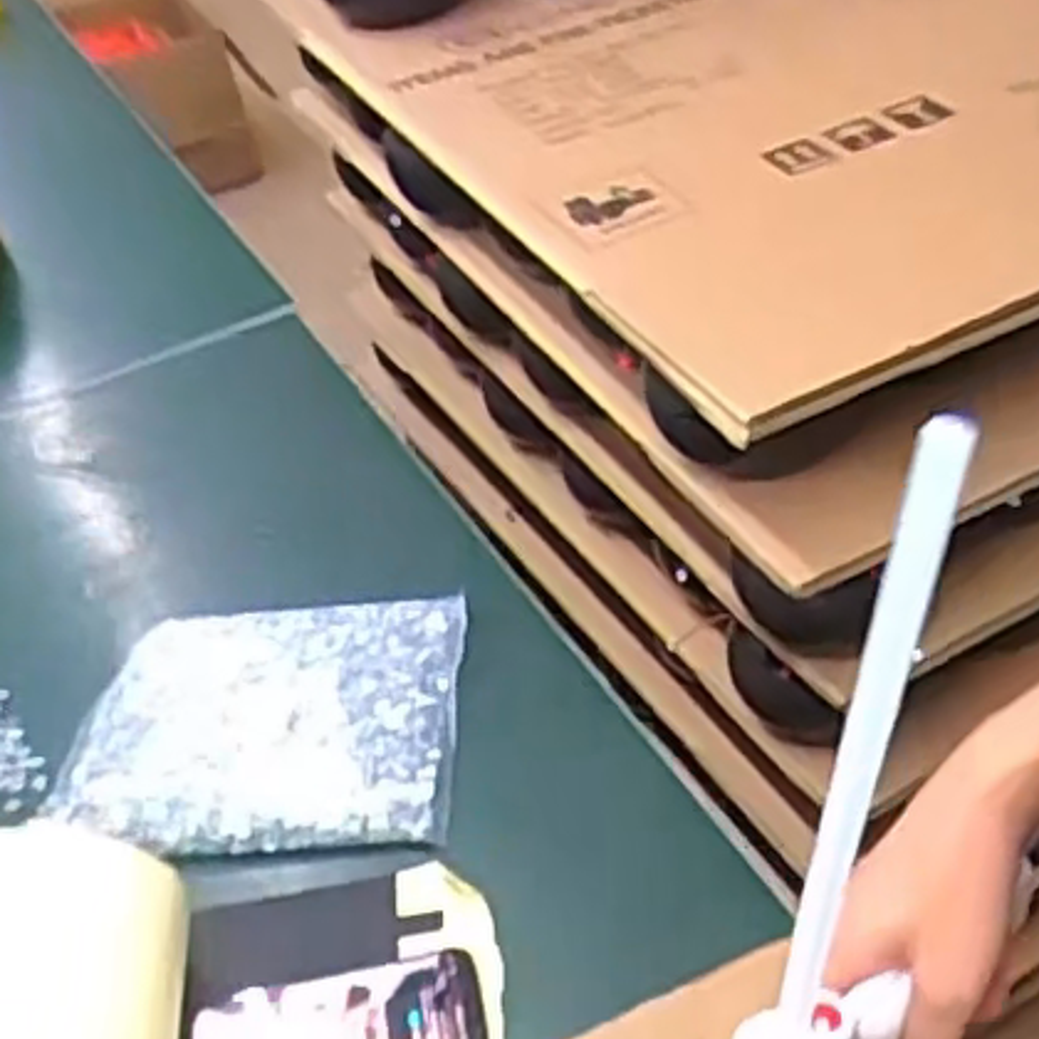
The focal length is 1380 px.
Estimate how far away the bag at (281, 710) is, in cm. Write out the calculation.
Edges: (58, 771), (454, 747)
True size ≈ 24.6 cm
Size in pixels = √((454 - 58)² + (771 - 747)²) = 397 px
Depth = focal length · true size / size in pixels = 1380 · 24.6 / 397 = 85.5 cm
